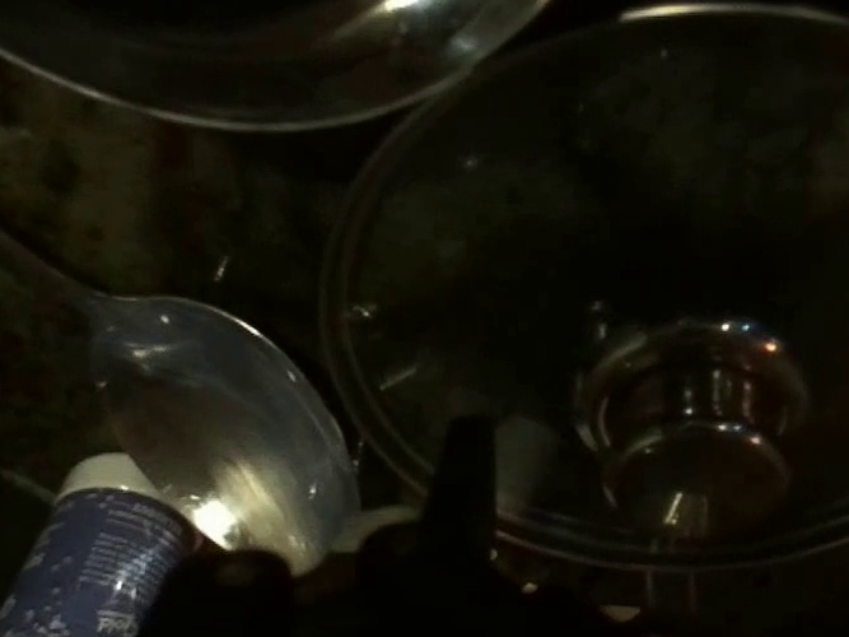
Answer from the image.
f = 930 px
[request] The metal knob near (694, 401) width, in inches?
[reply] The width of the metal knob near (694, 401) is 2.1 in.
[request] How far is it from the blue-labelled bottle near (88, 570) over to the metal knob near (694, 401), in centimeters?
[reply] A string stretched from the blue-labelled bottle near (88, 570) to the metal knob near (694, 401) would measure 17.5 cm.
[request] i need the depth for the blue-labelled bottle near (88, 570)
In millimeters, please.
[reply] From where the picture was taken, the blue-labelled bottle near (88, 570) is about 259 mm away.
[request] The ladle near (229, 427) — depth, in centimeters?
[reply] In camera coordinates, the ladle near (229, 427) has a depth of 25.6 cm.
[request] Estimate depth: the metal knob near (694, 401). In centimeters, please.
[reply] The metal knob near (694, 401) appears at a camera distance of 21.6 cm.
